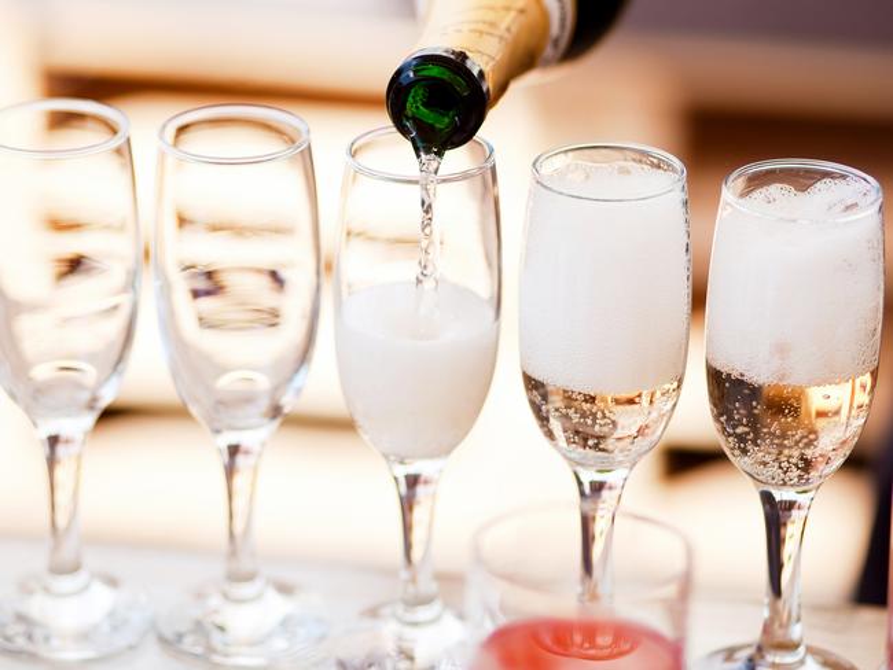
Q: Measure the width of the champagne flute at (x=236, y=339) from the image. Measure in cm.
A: 5.1 cm
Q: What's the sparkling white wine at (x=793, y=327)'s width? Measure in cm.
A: 5.6 cm
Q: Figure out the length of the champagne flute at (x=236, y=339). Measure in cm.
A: 19.8 cm
